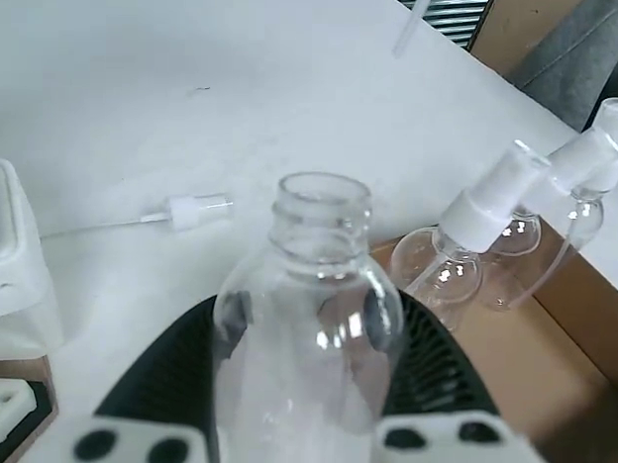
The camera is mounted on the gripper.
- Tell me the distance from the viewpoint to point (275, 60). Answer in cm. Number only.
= 45.6
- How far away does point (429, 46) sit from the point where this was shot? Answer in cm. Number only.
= 55.1
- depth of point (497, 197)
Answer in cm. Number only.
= 15.9
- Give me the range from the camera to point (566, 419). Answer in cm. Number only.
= 25.8
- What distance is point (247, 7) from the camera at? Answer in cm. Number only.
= 51.3
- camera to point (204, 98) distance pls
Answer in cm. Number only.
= 39.4
